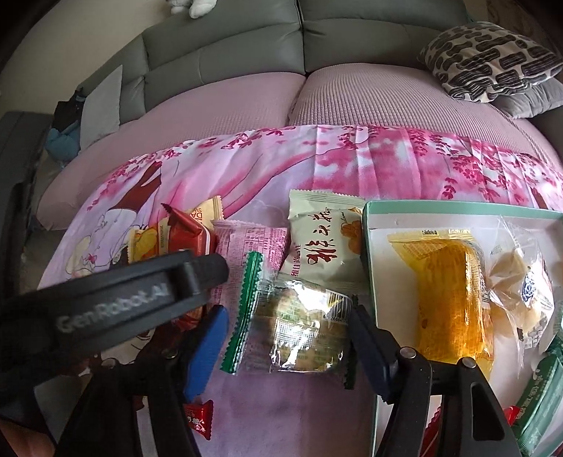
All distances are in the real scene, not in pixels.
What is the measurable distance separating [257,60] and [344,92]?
0.516 metres

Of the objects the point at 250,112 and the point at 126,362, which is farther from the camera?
the point at 250,112

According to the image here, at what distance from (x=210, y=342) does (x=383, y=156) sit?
0.238 m

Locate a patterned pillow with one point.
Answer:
(491, 61)

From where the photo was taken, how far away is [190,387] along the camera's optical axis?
58 mm

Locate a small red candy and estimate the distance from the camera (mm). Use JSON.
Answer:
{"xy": [198, 415], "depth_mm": 95}

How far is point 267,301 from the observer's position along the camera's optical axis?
0.107 meters

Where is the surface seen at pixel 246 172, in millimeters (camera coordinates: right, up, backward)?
(-40, 64, -251)

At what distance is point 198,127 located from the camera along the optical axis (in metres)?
0.417

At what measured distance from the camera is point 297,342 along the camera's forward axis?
9.8 centimetres

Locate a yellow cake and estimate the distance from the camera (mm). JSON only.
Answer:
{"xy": [451, 294], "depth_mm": 85}

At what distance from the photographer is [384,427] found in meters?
0.067

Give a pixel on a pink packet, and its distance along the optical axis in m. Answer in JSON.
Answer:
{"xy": [250, 243], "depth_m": 0.144}

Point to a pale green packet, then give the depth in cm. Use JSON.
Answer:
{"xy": [326, 243], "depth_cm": 14.9}

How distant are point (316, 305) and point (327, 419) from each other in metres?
0.073

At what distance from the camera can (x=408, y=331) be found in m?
0.096

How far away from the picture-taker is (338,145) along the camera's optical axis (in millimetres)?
254

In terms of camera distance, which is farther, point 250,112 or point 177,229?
point 250,112

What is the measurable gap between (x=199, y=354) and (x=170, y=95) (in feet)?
3.475

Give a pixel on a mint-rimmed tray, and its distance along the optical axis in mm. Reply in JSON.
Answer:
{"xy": [370, 247], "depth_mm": 128}

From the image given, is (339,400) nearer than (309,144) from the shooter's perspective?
Yes

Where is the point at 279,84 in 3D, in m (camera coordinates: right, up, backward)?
(-0.008, 0.433, -0.573)

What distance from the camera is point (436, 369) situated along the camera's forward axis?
5.7 cm
